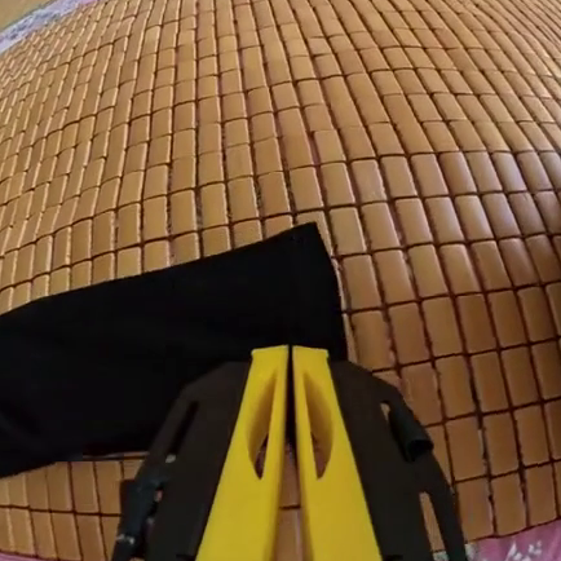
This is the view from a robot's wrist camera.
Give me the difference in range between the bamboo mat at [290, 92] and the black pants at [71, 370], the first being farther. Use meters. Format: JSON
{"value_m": 0.077}
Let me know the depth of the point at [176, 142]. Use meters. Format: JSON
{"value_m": 0.321}
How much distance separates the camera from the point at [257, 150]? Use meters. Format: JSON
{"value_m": 0.300}
